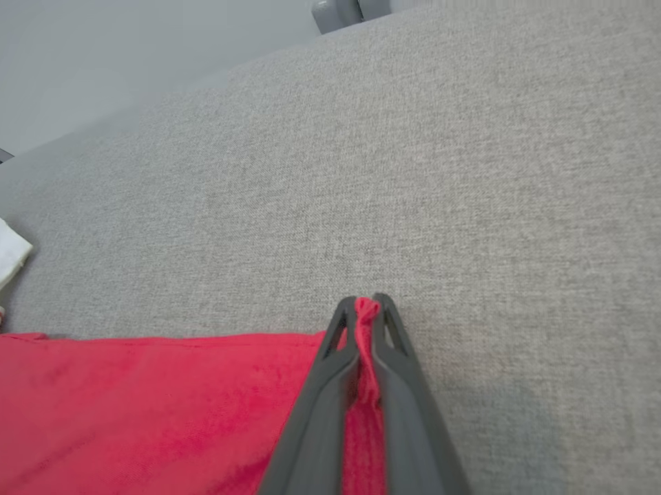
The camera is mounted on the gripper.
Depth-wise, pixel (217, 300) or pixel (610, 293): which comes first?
Pixel (610, 293)
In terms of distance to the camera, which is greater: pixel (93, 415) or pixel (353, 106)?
Pixel (353, 106)
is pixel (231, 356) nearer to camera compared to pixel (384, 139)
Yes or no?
Yes
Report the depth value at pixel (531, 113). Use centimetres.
13.0 centimetres
